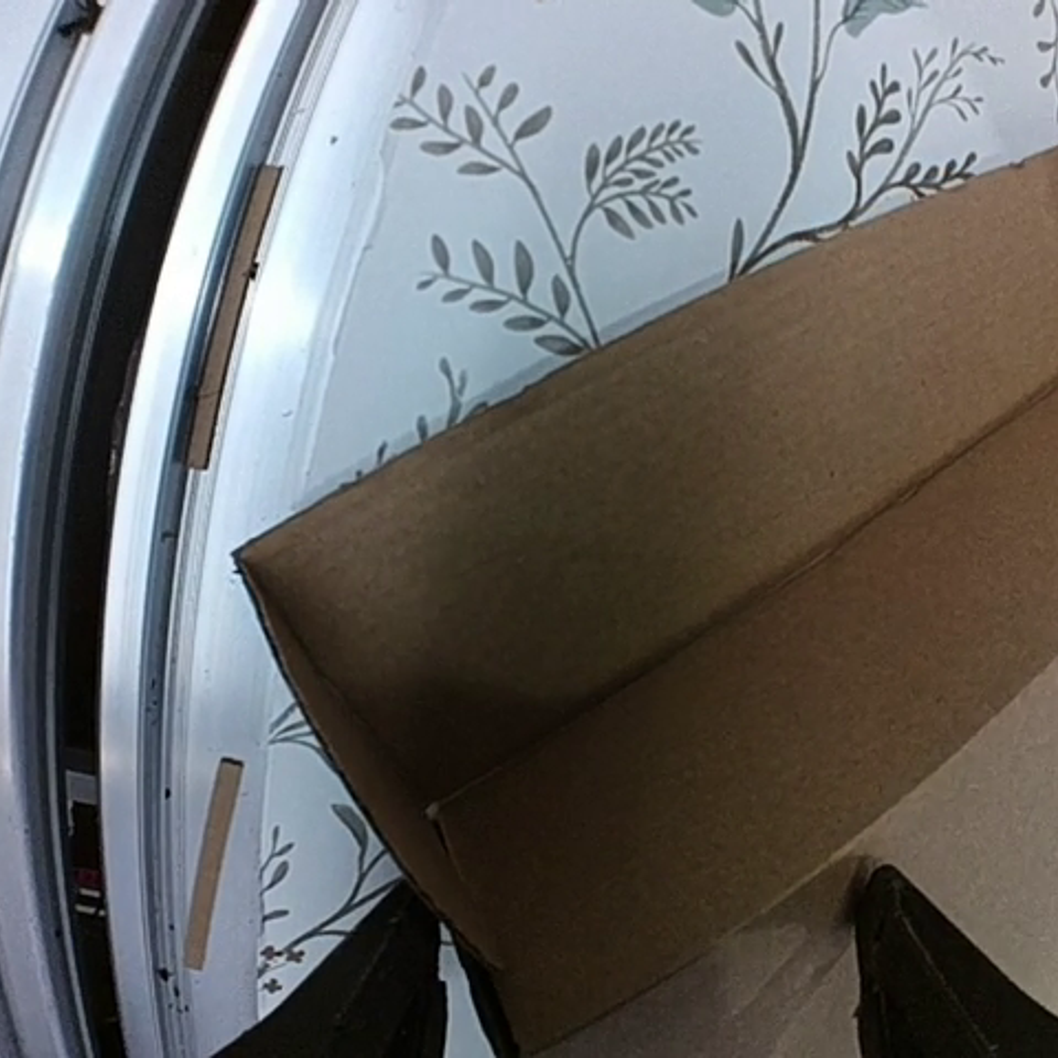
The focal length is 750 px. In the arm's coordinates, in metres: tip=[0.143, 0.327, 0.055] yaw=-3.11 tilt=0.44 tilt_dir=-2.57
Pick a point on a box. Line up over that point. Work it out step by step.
Box: pixel (922, 556)
Where the gripper would land: (647, 913)
Error right in the picture ≈ 0.065 m
Error up in the picture ≈ 0.037 m
Picture right, in the arm's axes = (cos(yaw), sin(yaw)) = (cos(-3.11), sin(-3.11)) = (-1.000, -0.032)
Picture up, in the arm's axes = (-sin(yaw), cos(yaw)) = (0.032, -1.000)
Move = error right × picture right + error up × picture up = 0.065 × (-1.000, -0.032) + 0.037 × (0.032, -1.000) = (-0.064, -0.039) m
Goal = tip + move = (0.143, 0.327) + (-0.064, -0.039) = (0.079, 0.288) m
Distance to move = √((-0.064)² + (-0.039)²) = 0.075 m
Lined up to begin with (within 0.02 m)? 0.075 ≥ 0.02, so no
